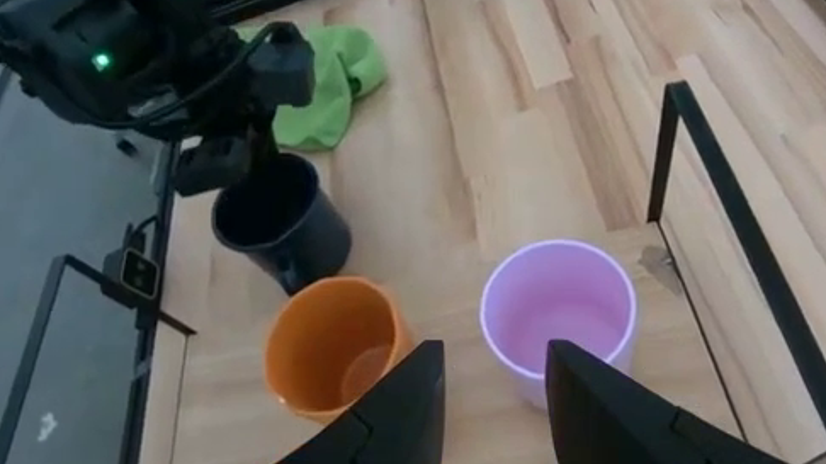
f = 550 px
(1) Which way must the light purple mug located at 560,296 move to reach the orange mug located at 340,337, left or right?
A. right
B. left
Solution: B.
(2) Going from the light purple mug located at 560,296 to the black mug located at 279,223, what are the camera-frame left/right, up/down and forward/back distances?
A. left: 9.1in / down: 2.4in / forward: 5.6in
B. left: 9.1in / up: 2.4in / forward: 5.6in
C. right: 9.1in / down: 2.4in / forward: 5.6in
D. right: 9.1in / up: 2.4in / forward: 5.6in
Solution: B.
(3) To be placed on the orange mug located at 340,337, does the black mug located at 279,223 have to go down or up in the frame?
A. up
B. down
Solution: B.
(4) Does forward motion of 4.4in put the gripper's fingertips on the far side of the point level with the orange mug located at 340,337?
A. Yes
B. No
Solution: B.
